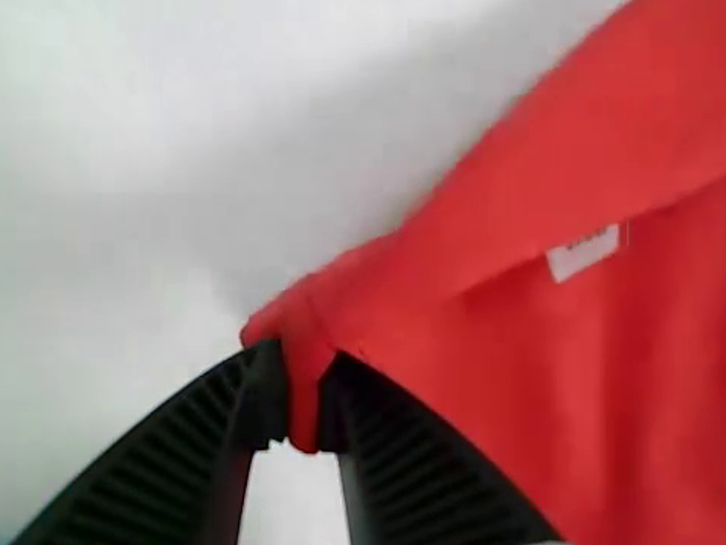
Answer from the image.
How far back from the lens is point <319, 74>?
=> 6.9 in.
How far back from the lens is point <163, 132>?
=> 7.1 in.
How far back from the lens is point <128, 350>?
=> 7.6 in.
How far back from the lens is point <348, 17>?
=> 6.8 in.
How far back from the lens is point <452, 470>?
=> 3.9 in.
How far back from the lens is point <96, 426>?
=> 7.8 in.
